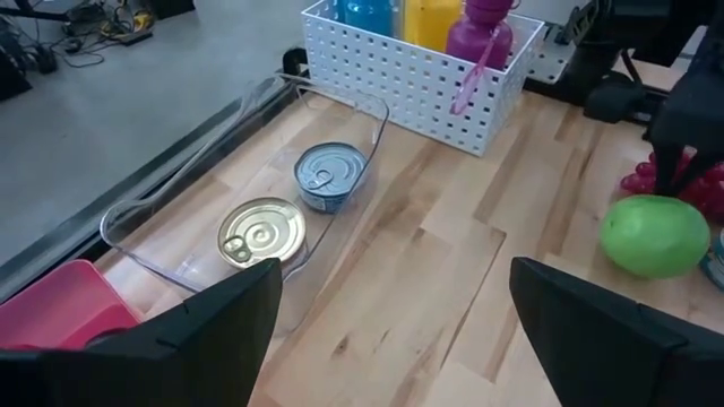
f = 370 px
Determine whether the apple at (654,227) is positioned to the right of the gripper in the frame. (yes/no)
yes
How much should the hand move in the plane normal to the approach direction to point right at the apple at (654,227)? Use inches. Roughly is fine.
It's 10 in right and 3 in down in the gripper's frame.
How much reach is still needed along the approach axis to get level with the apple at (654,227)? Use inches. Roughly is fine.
8 in in the pointing direction.
